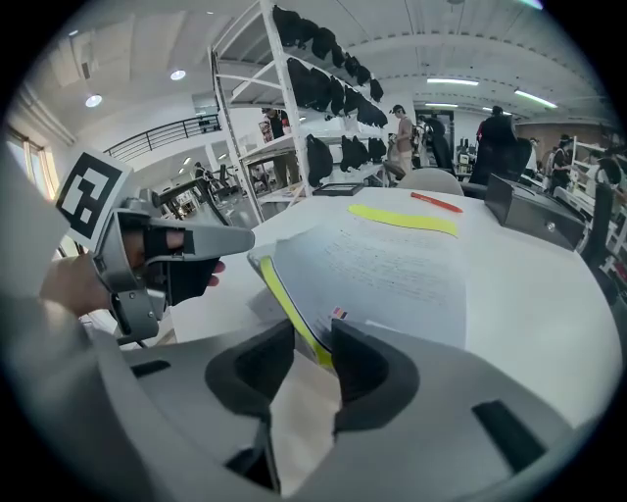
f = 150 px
lens-to-point at (439,229) distance - 18 centimeters
viewer distance to the point at (384,171) - 187 centimeters
foreground pick, the point at (221,321) vs the point at (281,168) - The point at (221,321)
line length the point at (386,264) to the point at (221,321) - 20 centimeters
true distance the point at (281,168) to the point at (247,265) - 241 centimeters
